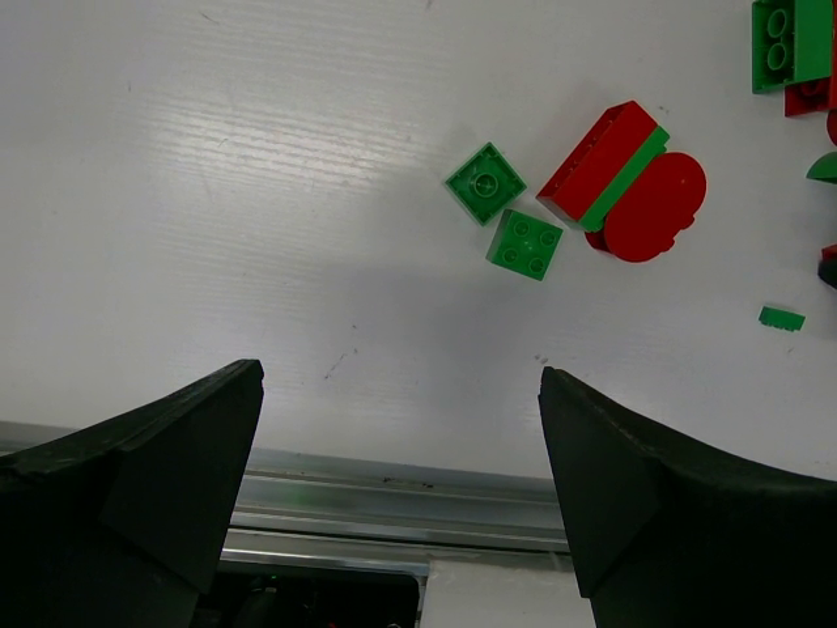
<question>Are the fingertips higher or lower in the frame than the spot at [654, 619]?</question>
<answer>The fingertips are higher in the frame.</answer>
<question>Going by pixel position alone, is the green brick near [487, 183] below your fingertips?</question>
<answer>No.</answer>
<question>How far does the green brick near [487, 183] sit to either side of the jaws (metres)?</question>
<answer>Roughly 0.042m to the right for the green brick near [487, 183].</answer>
